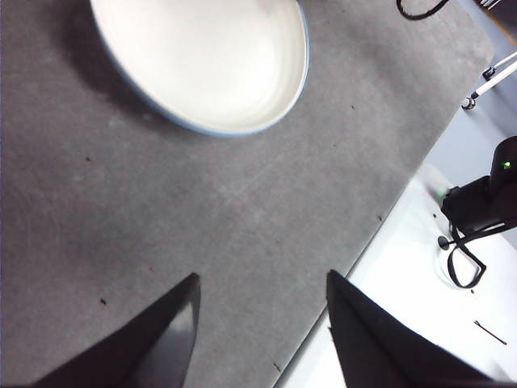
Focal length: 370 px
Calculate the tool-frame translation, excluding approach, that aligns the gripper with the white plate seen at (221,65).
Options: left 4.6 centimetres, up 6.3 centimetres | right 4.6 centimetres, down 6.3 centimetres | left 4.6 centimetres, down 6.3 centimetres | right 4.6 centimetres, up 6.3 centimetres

left 4.6 centimetres, up 6.3 centimetres

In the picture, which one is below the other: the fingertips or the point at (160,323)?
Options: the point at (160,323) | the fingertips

the point at (160,323)

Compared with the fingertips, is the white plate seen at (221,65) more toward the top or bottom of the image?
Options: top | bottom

top

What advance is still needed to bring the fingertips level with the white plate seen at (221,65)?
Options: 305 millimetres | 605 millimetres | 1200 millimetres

305 millimetres

